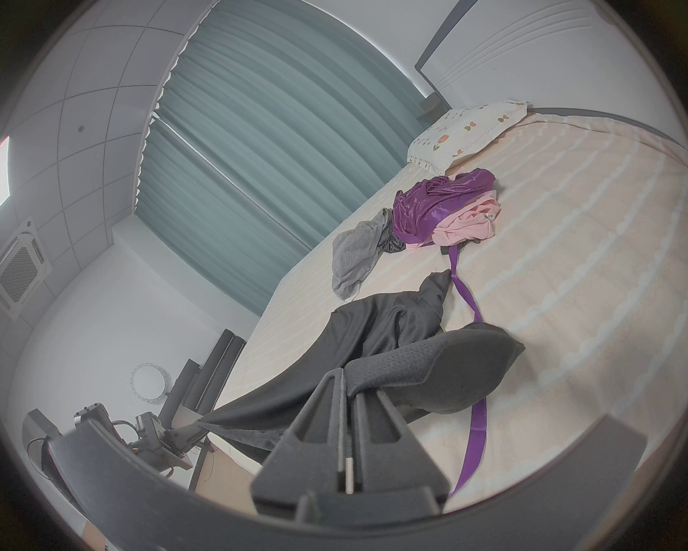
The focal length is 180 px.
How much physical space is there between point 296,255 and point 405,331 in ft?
6.178

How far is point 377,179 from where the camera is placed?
146.5cm

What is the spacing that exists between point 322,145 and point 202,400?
3.002 meters

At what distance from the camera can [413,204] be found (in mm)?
417

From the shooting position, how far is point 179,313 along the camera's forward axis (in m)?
2.118

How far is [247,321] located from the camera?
262.9 centimetres

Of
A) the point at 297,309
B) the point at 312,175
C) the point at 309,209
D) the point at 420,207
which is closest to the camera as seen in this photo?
the point at 420,207

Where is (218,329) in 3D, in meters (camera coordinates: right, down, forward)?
(-1.857, 0.799, 2.375)

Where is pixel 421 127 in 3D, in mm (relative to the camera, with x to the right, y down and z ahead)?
(618, -1175, 1164)

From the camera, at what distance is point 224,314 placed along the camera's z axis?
2424 mm

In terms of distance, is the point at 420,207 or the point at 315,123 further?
the point at 315,123

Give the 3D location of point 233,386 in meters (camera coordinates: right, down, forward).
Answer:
(-0.605, 0.608, 0.837)

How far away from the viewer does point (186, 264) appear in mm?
2282

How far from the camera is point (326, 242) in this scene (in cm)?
134.2

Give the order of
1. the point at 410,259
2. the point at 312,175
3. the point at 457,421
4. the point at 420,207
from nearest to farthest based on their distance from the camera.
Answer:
the point at 457,421, the point at 420,207, the point at 410,259, the point at 312,175

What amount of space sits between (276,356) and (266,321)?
0.555 metres

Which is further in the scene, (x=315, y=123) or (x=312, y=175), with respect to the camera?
(x=312, y=175)

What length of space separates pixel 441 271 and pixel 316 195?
1.518 meters

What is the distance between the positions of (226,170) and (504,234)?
6.940ft

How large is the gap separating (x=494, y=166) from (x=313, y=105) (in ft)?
4.707

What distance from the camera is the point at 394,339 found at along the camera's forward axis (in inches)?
11.27

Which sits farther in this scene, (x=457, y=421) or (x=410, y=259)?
(x=410, y=259)

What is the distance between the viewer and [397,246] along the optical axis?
0.512m
